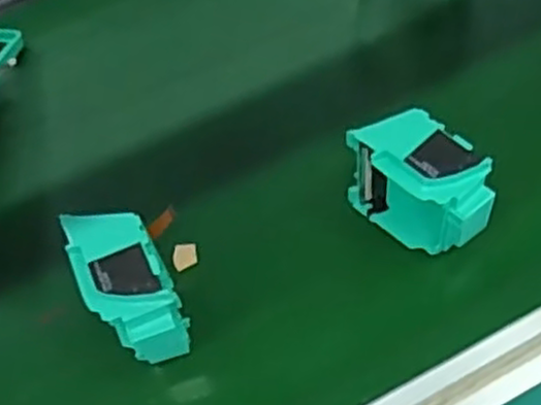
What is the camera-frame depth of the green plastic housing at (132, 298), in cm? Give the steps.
Edge pixels: (96, 215), (157, 364)
Actual size parallel to the image plane ≈ 8.9 cm
Size in the image = √((157 - 96)² + (364 - 215)²) = 161 px
Focal length ≈ 730 px
Depth = focal length × actual size / size in the image = 730 × 8.9 / 161 = 40.4 cm
